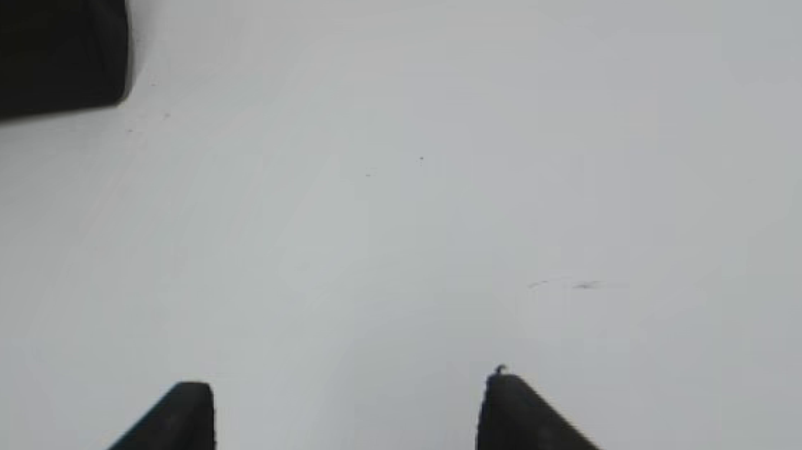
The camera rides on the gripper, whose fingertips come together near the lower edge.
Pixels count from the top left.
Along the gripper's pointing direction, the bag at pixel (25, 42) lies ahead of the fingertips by 34 cm.
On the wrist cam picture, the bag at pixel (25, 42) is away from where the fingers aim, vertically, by 3 cm up.
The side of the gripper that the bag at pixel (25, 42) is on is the left.
